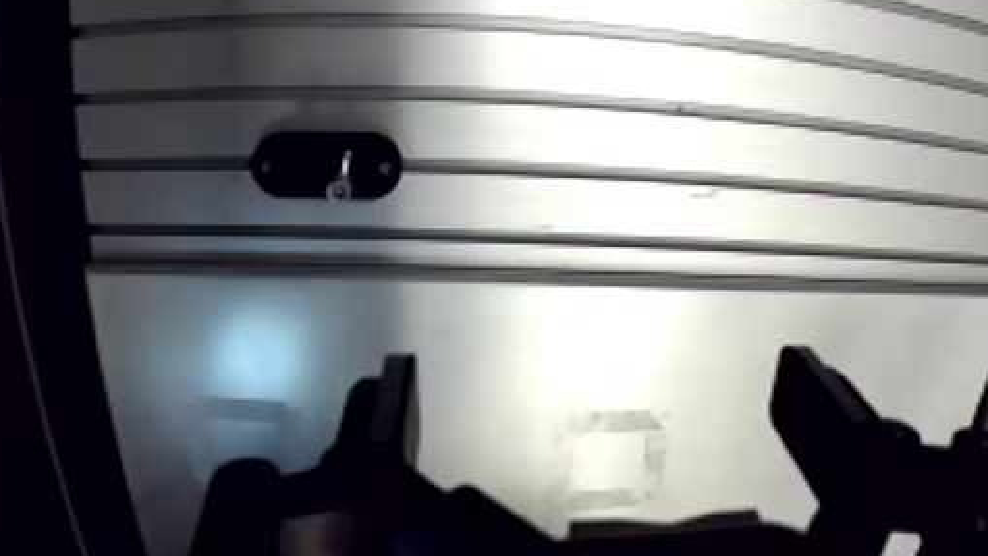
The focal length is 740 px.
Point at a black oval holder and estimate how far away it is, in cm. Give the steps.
Position in the image: (325, 165)
Edge pixels: (247, 166), (404, 166)
Apparent size = 404 - 247 = 157 px
Actual size ~ 10.9 cm
Depth = focal length * actual size / apparent size = 740 * 10.9 / 157 = 51.4 cm
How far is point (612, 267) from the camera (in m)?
0.540
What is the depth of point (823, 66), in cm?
48.3
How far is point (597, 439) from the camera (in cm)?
58.5
